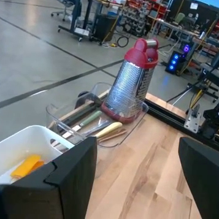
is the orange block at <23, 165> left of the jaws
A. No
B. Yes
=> B. Yes
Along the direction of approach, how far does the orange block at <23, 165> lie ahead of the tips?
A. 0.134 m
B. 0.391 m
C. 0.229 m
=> C. 0.229 m
